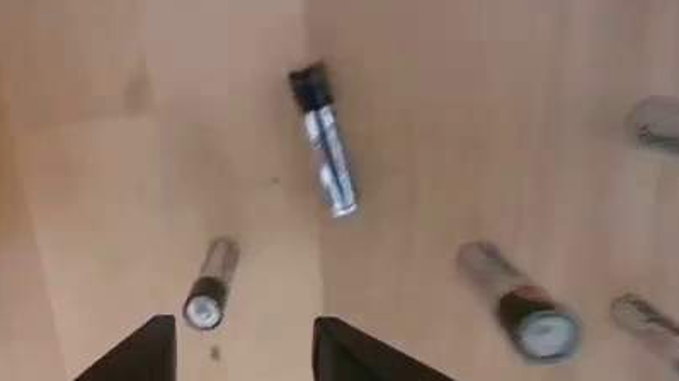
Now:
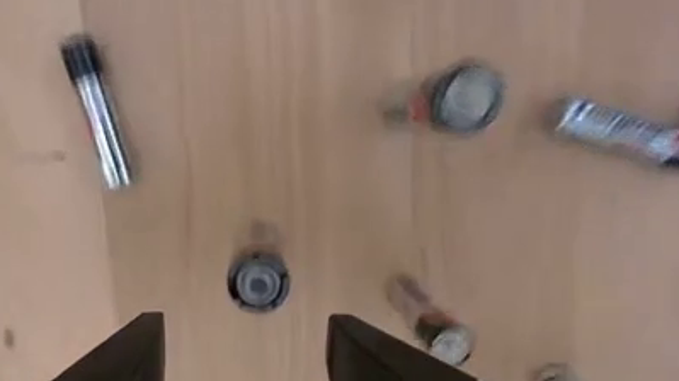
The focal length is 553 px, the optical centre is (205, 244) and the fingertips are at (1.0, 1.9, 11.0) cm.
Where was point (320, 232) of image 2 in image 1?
[547, 252]
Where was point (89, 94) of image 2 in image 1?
[320, 124]
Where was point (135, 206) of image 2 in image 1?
[355, 232]
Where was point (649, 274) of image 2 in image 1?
out of view
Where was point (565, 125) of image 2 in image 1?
out of view
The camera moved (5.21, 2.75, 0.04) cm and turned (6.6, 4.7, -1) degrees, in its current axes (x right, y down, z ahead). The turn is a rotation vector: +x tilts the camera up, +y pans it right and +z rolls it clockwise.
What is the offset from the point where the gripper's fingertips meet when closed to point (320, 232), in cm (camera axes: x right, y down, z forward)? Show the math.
Same point in image 1: (547, 252)
Lens distortion: small
Without the rotation = (547, 252) rotated by (-6.6, -4.7, 1) degrees = (489, 320)
Parallax in x = 489 - 320 = 169 px
Pixels from centre = 489 - 205 = 284 px
Depth = (focal length * move right - pixels from centre * move ahead) / parallax = (553 * 5.21 - 284 * 0.04) / 169 = (2881.13 - 11.36) / 169 = 2869.77 / 169 = 17.0 cm
Right of the camera = (x - centre x) * depth / focal length = (320 - 205) * 17.0 / 553 = 3.5 cm
Down from the camera = (y - centre y) * depth / focal length = (232 - 244) * 17.0 / 553 = -0.4 cm
Offset = (right, down, depth) - fingertips = (3.5, -0.4, 17.0) - (1.0, 1.9, 11.0) = (2.5, -2.3, 6.0) cm
Would the fingertips close on that exact spot? no
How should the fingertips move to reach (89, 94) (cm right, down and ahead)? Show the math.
Same point in image 1: (320, 124)
Lens distortion: small
Without the rotation = (320, 124) rotated by (-6.6, -4.7, 1) degrees = (273, 192)
Parallax in x = 273 - 89 = 184 px
Pixels from centre = 273 - 205 = 68 px
Depth = (focal length * move right - pixels from centre * move ahead) / parallax = (553 * 5.21 - 68 * 0.04) / 184 = (2881.13 - 2.72) / 184 = 2878.41 / 184 = 15.6 cm
Right of the camera = (x - centre x) * depth / focal length = (89 - 205) * 15.6 / 553 = -3.3 cm
Down from the camera = (y - centre y) * depth / focal length = (94 - 244) * 15.6 / 553 = -4.2 cm
Offset = (right, down, depth) - fingertips = (-3.3, -4.2, 15.6) - (1.0, 1.9, 11.0) = (-4.3, -6.1, 4.6) cm
Would the fingertips close on that exact spot? no
